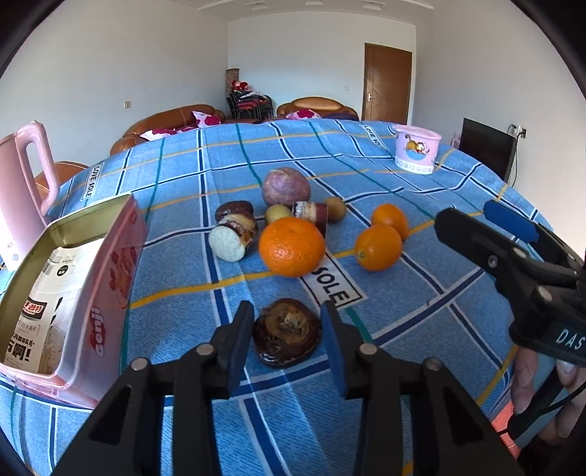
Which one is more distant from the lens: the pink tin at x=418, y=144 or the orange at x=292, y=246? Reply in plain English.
The pink tin, I'd say.

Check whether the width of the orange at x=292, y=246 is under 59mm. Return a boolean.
True

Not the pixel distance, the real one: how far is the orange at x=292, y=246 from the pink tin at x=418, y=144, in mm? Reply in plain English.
Straight line: 355mm.

